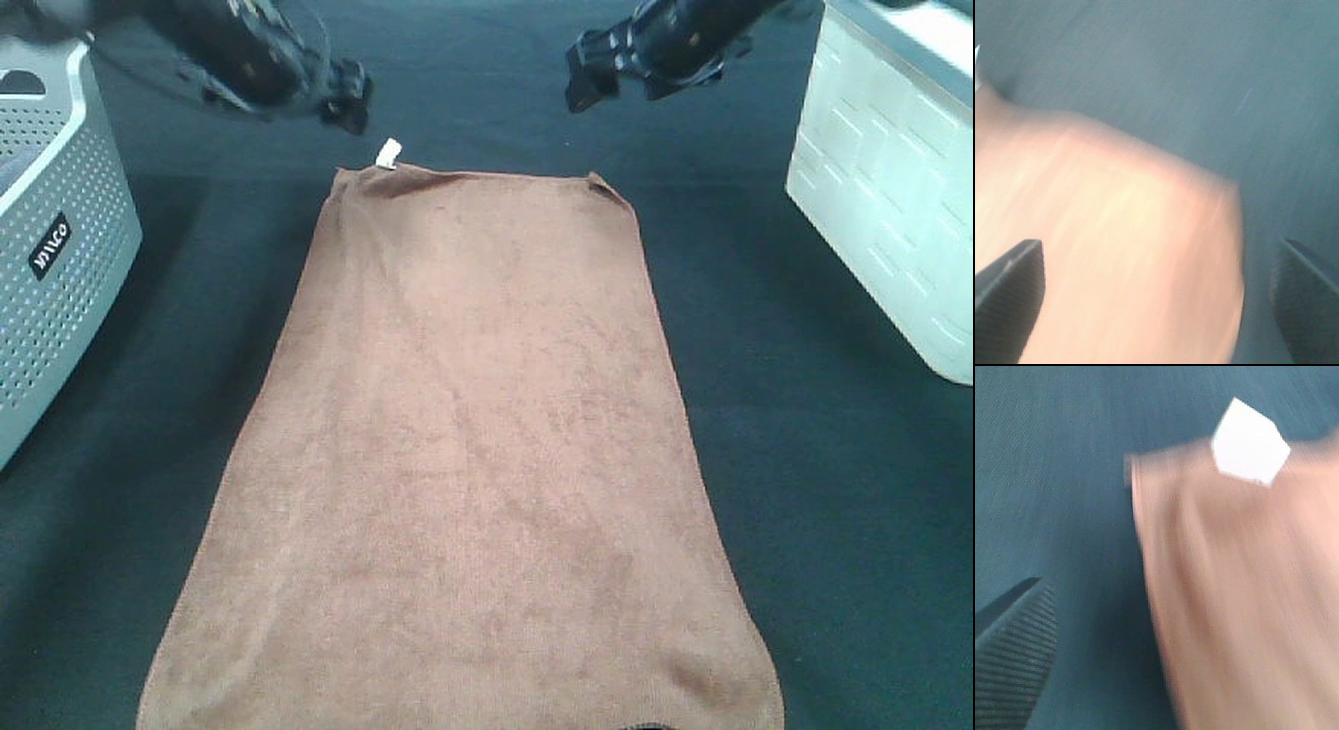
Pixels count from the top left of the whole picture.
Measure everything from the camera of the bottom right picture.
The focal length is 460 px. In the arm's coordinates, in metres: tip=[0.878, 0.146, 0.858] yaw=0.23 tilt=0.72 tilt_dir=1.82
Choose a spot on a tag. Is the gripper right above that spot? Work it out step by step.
Tag: pixel (1249, 444)
Spot straight below the gripper: (1206, 632)
Offset right in the picture ≈ 0.024 m
Offset up in the picture ≈ 0.105 m
Picture right, in the arm's axes = (cos(yaw), sin(yaw)) = (cos(0.23), sin(0.23)) = (0.974, 0.228)
Picture up, in the arm's axes = (-sin(yaw), cos(yaw)) = (-0.228, 0.974)
Move = offset right × picture right + offset up × picture up = 0.024 × (0.974, 0.228) + 0.105 × (-0.228, 0.974) = (-0.001, 0.108) m
Goal = tip + move = (0.878, 0.146) + (-0.001, 0.108) = (0.877, 0.254) m
Distance to move = √((-0.001)² + 0.108²) = 0.108 m
Lined up (within 0.02 m)? 0.108 ≥ 0.02, so no
